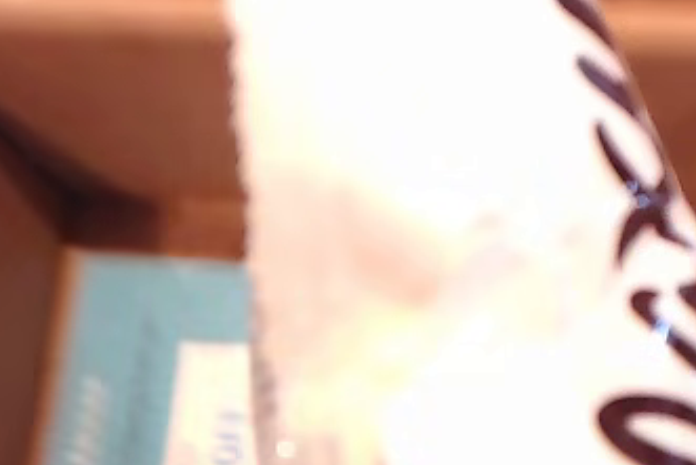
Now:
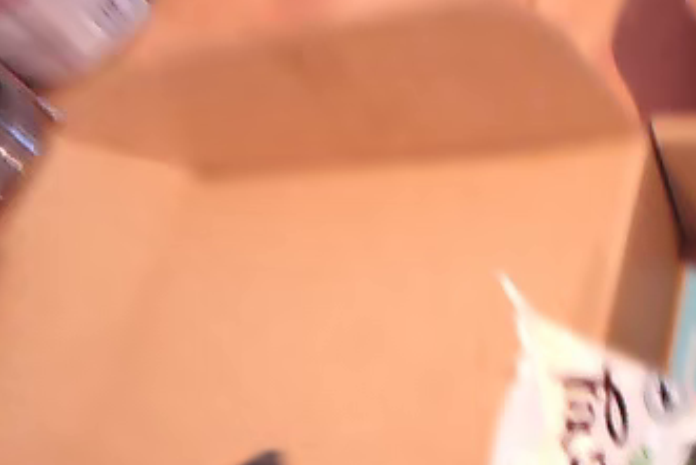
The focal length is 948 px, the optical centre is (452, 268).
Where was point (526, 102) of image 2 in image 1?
out of view
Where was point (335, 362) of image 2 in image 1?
out of view
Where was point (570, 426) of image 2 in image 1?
out of view
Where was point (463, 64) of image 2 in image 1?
out of view
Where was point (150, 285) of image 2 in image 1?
out of view
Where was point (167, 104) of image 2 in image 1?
out of view
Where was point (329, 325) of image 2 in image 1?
out of view
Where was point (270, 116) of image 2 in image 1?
out of view
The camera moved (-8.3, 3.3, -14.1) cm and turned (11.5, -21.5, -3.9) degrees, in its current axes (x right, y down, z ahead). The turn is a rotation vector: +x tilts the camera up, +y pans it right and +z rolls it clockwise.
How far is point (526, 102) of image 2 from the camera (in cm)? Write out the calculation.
In image 1: out of view, so can't triangulate
Depth by eye ≈ 29.3 cm
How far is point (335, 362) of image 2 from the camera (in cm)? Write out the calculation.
In image 1: out of view, so can't triangulate
Depth by eye ≈ 30.4 cm
